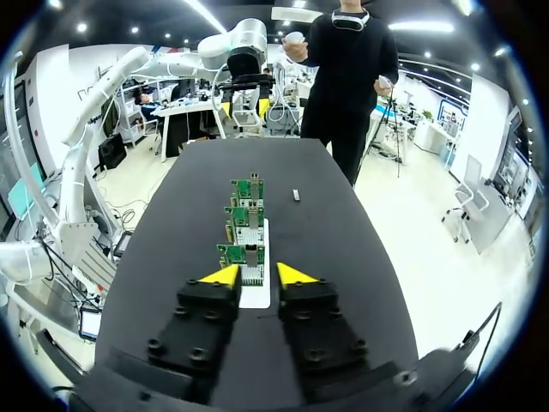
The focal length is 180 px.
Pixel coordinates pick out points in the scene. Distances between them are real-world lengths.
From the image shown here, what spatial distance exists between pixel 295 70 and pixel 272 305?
2.748 m

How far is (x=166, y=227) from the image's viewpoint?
1.450ft

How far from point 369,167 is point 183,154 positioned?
2329 mm

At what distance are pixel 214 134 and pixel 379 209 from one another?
94.86 inches

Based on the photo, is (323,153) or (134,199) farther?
(134,199)

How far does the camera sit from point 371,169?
85.05 inches

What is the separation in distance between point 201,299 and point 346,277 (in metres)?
0.346

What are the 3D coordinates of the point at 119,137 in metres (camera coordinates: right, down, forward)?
(-2.596, -1.130, 2.335)

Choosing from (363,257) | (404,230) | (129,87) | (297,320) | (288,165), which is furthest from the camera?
(129,87)

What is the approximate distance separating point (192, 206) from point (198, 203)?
0.020 metres

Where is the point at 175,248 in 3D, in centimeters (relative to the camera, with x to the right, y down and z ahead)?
(-21.6, 11.6, 39.3)

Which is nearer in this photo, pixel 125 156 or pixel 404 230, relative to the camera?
pixel 404 230

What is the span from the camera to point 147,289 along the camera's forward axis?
0.996 ft

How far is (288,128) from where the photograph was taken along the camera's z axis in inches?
101.19

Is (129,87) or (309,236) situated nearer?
(309,236)

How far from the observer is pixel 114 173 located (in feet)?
7.092

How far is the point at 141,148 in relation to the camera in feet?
9.165

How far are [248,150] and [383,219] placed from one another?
4.843ft

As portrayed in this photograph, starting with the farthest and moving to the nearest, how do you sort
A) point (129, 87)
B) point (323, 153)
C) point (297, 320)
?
point (129, 87) > point (323, 153) > point (297, 320)

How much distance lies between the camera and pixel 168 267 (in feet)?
1.156

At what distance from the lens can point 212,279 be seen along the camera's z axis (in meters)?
0.090

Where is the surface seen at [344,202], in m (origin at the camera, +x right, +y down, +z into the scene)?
(0.238, 0.004, 0.506)

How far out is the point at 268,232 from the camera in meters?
0.432
